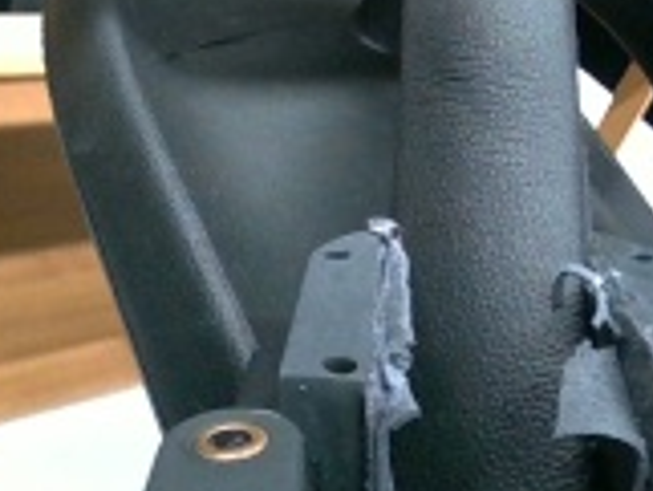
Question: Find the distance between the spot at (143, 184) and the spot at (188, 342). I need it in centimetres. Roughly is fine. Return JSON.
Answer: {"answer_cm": 3}

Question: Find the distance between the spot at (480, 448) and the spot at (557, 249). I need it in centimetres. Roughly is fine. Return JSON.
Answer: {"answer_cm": 3}

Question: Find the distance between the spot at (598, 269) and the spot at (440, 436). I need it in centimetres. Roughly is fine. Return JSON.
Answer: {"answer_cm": 3}

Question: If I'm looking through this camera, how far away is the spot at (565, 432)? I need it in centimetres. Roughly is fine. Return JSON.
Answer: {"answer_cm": 9}

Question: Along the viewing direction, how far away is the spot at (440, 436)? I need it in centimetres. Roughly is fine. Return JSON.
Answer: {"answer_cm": 9}

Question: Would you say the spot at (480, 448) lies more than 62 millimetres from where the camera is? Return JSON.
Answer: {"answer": true}

